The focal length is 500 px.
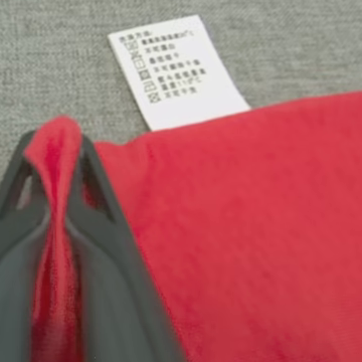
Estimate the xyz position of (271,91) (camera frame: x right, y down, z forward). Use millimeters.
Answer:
(21, -22, 128)

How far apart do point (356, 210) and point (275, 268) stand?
0.079 ft

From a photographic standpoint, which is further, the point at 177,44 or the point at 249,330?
the point at 177,44

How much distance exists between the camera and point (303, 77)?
13.3 centimetres

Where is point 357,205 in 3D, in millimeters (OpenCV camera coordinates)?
(37, 5, 121)

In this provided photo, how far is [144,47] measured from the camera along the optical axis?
12.3cm

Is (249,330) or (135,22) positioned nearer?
(249,330)

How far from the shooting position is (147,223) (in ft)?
0.346

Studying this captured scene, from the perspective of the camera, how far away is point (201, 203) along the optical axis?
0.111 meters

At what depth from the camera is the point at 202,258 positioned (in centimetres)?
10.6

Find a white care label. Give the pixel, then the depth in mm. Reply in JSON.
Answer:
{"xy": [176, 71], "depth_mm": 123}

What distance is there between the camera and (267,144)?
0.396 ft

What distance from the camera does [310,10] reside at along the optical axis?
14.3 centimetres

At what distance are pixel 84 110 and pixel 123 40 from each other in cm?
2.3

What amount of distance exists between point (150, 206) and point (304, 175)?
0.036 metres

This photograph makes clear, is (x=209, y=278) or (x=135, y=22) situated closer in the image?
(x=209, y=278)

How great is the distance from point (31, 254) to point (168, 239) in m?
0.039

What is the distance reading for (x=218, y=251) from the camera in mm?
108
